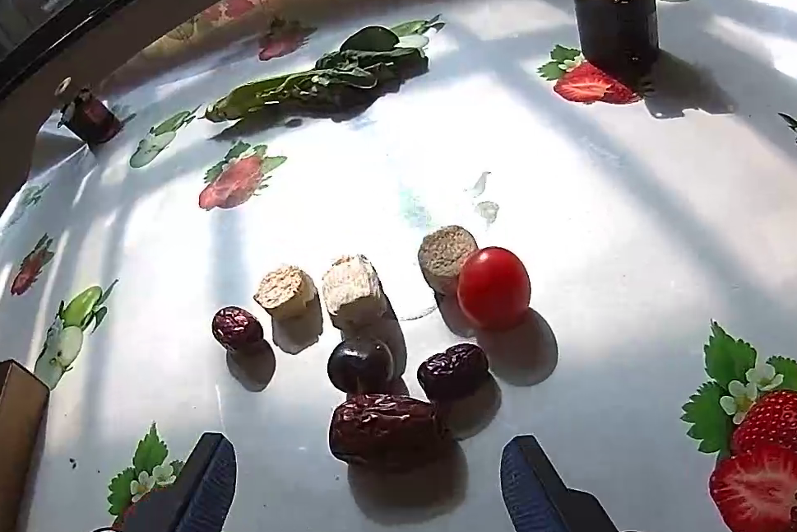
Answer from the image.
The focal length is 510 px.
Any idea how wide the cherry tomato at 489,288 is?
A) 0.046 m B) 0.028 m C) 0.011 m D) 0.017 m
=> B) 0.028 m
Is it the black pot at 618,28 or the cherry tomato at 489,288 that's farther from the camera?
A) the black pot B) the cherry tomato
=> A) the black pot
What distance separates the beige chunk at 444,248 from the camera?
A) 0.214 m B) 0.321 m
=> A) 0.214 m
